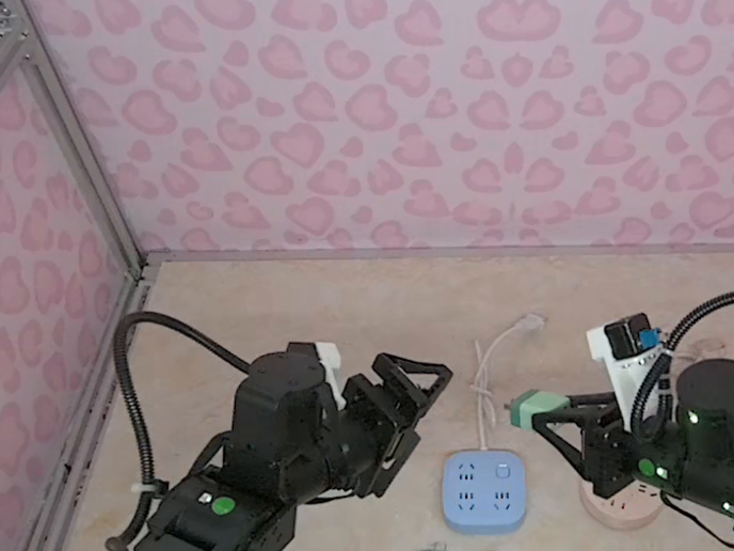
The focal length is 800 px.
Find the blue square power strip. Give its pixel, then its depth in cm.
(487, 492), 93.9 cm
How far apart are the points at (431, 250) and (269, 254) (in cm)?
25.7
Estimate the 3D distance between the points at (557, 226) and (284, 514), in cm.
76.6
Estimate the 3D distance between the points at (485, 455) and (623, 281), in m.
0.377
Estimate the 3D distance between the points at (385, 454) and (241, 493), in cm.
14.1
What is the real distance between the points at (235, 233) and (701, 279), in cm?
71.9
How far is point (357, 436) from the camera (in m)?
0.683
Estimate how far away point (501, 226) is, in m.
1.236
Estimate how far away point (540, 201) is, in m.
1.202
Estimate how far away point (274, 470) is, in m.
0.581
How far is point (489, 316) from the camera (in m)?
1.150
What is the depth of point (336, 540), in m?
0.936
